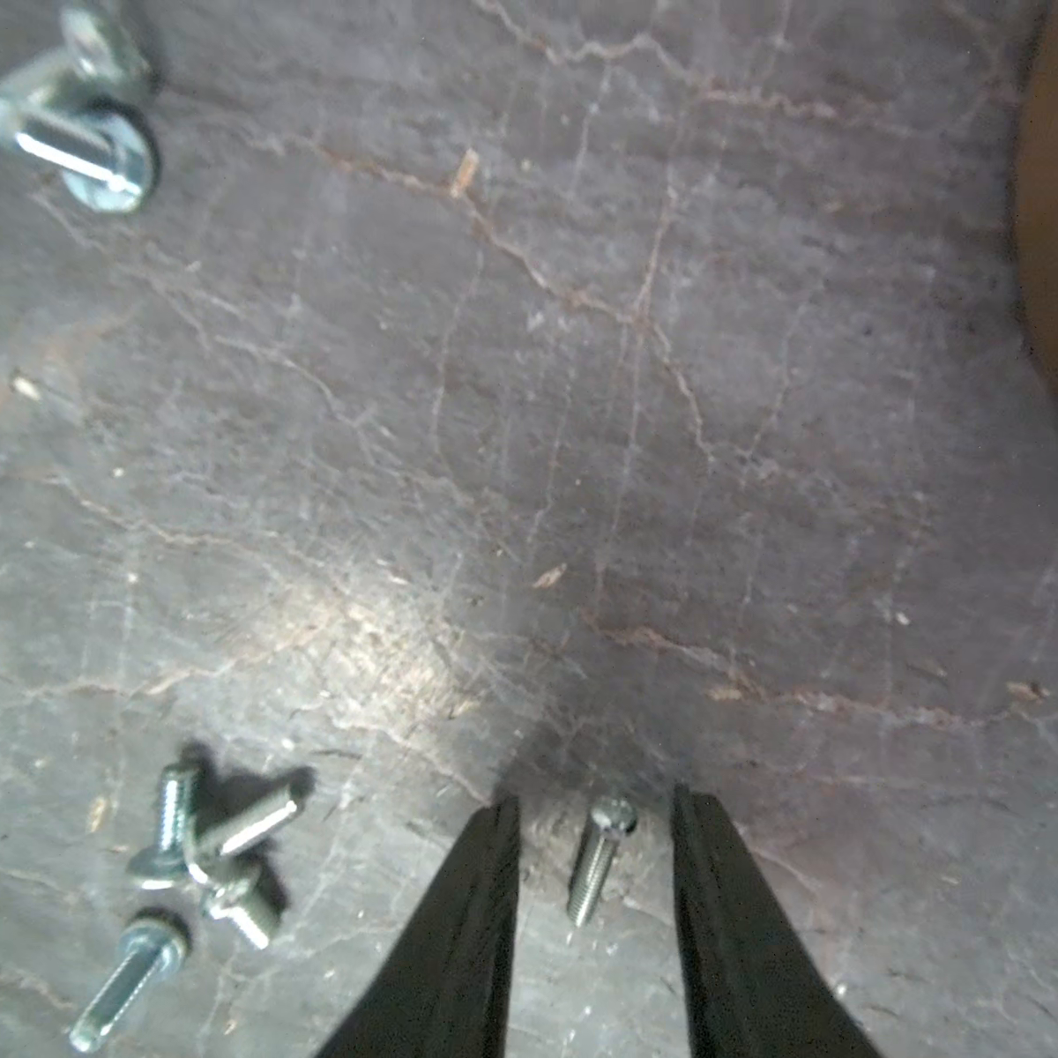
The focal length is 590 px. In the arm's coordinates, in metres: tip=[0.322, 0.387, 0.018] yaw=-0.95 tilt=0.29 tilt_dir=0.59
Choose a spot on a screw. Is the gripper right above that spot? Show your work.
Screw: pixel (612, 821)
Going straight down, the gripper lands at: (600, 829)
Gap right in the image: about 0.003 m
Gap up in the image: about 0.002 m
Image right, in the arm's axes = (cos(yaw), sin(yaw)) = (cos(-0.95), sin(-0.95)) = (0.582, -0.813)
Image up, in the arm's axes = (-sin(yaw), cos(yaw)) = (0.813, 0.582)
Move = gap right * image right + gap up * image up = 0.003 * (0.582, -0.813) + 0.002 * (0.813, 0.582) = (0.003, -0.001) m
Goal = tip + move = (0.322, 0.387) + (0.003, -0.001) = (0.325, 0.386) m
Distance to move = sqrt(0.003^2 + (-0.001)^2) = 0.003 m
Lined up (within 0.02 m)? 0.003 < 0.02, so yes
